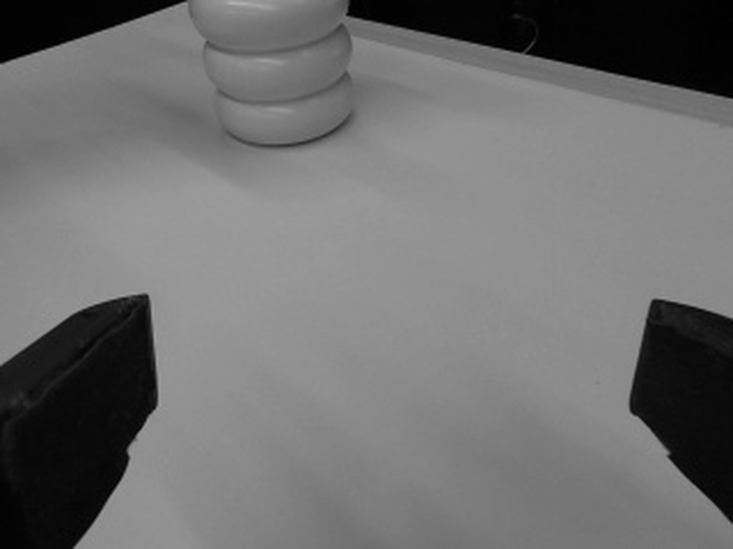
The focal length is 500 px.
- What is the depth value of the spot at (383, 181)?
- 31.1 centimetres.
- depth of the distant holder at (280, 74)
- 30.9 centimetres.
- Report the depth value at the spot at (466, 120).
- 36.2 centimetres.
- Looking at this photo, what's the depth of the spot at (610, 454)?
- 17.9 centimetres.
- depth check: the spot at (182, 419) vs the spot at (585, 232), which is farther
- The spot at (585, 232).
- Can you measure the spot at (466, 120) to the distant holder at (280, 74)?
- 13.7 centimetres.
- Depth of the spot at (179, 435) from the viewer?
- 19.2 centimetres.
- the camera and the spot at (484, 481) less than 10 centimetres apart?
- No.
